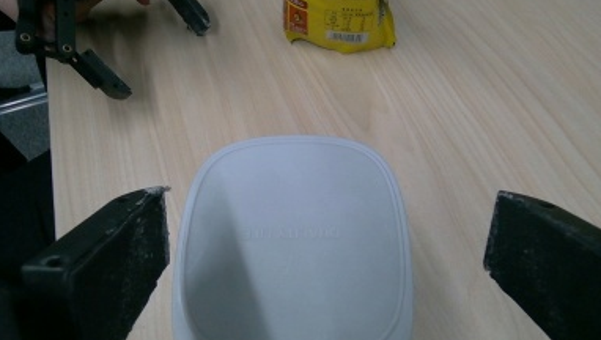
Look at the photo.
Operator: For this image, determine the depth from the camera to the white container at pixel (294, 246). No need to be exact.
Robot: 12cm.
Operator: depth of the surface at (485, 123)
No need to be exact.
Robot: 26cm.
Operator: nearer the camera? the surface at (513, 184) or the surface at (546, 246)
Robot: The surface at (546, 246).
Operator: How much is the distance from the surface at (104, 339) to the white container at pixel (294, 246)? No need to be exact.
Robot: 7cm.
